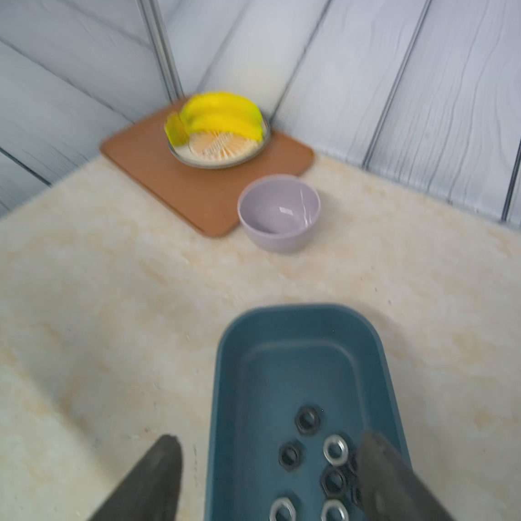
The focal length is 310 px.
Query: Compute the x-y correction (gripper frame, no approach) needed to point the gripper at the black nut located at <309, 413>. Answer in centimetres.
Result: right 3.8; down 18.6
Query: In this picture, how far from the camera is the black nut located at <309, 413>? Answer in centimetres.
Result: 32.3
